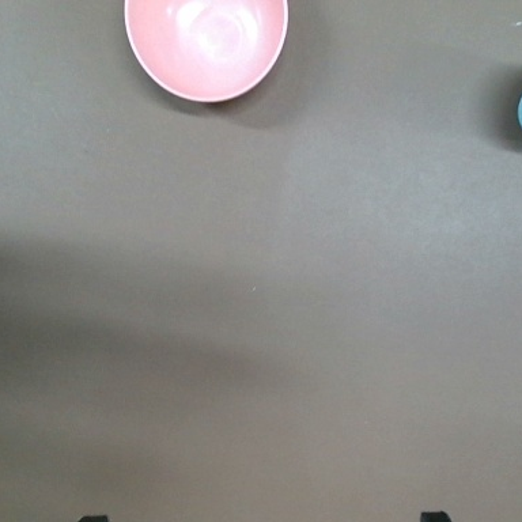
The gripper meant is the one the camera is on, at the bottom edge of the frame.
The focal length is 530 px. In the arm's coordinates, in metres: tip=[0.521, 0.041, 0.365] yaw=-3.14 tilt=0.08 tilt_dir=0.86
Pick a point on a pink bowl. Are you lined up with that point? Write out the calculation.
Pink bowl: at (207, 50)
Where the gripper would land: (306, 324)
Gap right in the image: about -0.087 m
Gap up in the image: about 0.252 m
Image right, in the arm's axes = (cos(yaw), sin(yaw)) = (cos(-3.14), sin(-3.14)) = (-1.000, -0.002)
Image up, in the arm's axes = (-sin(yaw), cos(yaw)) = (0.002, -1.000)
Move = gap right * image right + gap up * image up = -0.087 * (-1.000, -0.002) + 0.252 * (0.002, -1.000) = (0.088, -0.252) m
Target = tip + move = (0.521, 0.041) + (0.088, -0.252) = (0.609, -0.211) m
Length of the move = sqrt(0.088^2 + (-0.252)^2) = 0.267 m
Lined up (within 0.02 m)? 0.267 >= 0.02, so no
